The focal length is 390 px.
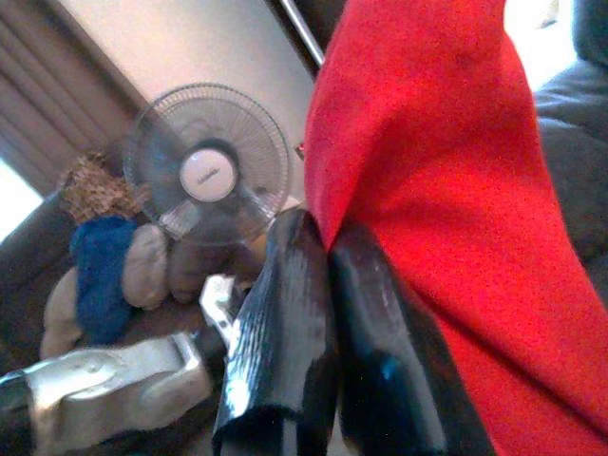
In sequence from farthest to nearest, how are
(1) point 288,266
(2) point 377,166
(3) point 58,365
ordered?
(3) point 58,365, (2) point 377,166, (1) point 288,266

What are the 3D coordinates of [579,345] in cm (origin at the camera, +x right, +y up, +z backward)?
(7.1, -3.2, -9.8)

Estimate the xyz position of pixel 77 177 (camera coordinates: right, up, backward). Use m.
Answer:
(-0.876, 0.179, -1.465)

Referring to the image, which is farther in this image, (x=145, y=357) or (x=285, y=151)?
(x=285, y=151)

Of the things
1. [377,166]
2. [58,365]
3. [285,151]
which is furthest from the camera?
[285,151]

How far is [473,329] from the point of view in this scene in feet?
0.30

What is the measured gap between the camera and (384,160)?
87 mm

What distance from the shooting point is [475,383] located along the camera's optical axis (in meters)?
0.09

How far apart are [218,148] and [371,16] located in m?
0.75

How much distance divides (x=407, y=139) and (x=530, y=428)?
0.247ft

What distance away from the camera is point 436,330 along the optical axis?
6.1 cm

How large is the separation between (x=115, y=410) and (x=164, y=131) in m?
0.60

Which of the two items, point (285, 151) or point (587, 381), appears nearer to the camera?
point (587, 381)

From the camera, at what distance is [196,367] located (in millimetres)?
297

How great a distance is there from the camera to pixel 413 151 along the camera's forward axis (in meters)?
0.09

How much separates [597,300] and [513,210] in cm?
3.5

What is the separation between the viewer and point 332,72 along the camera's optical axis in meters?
0.08

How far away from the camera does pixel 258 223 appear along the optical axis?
3.031ft

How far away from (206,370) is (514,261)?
0.27m

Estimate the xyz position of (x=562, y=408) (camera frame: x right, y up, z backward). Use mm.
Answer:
(63, -45, -92)

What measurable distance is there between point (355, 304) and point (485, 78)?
66mm

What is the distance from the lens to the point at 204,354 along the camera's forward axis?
0.30m

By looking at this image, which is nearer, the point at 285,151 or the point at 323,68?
the point at 323,68
